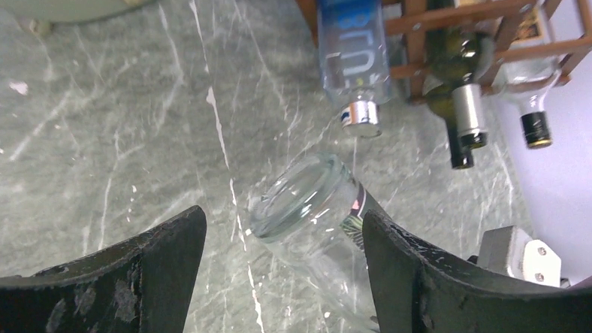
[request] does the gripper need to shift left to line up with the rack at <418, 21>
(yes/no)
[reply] No.
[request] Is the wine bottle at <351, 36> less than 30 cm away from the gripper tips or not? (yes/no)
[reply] Yes.
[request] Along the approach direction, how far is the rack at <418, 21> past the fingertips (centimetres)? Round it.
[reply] Around 26 cm.
